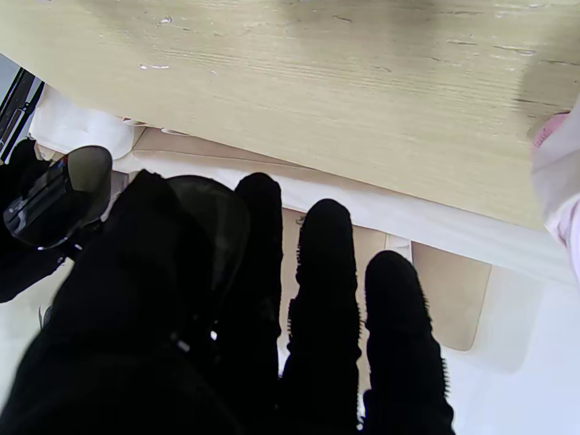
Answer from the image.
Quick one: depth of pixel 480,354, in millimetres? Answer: 411
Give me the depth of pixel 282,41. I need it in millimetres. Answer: 301
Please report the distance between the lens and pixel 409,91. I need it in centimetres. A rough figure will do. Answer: 30
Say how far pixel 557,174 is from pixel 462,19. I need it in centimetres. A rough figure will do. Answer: 11
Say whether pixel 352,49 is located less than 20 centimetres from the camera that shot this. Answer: no
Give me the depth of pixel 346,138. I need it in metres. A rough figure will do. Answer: 0.43
